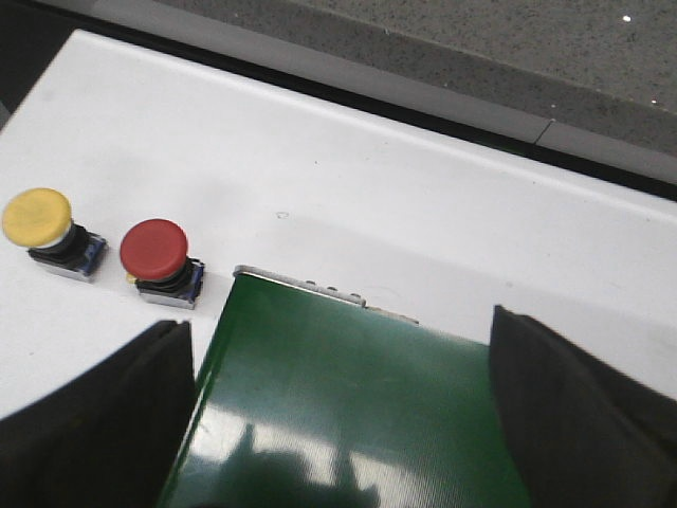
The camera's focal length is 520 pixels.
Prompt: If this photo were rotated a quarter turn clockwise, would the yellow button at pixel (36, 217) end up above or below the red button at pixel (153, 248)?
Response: above

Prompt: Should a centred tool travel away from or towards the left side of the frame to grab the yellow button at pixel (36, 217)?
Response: towards

